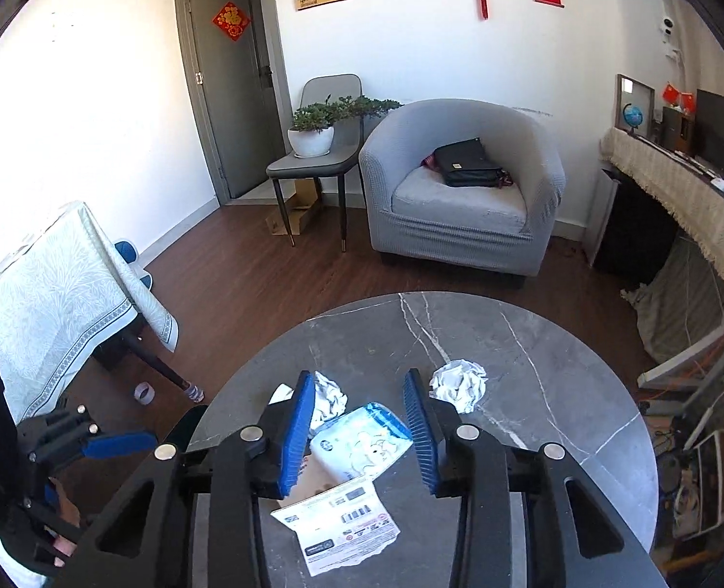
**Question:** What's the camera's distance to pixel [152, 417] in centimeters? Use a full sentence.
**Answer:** The range from the camera to pixel [152, 417] is 79.1cm.

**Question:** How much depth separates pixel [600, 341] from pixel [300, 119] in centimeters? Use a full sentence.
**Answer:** Pixel [300, 119] is more remote from the camera than pixel [600, 341] by 24.8cm.

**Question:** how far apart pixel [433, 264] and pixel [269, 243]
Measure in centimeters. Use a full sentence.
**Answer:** The segment joining pixel [433, 264] and pixel [269, 243] has a length of 88.6cm.

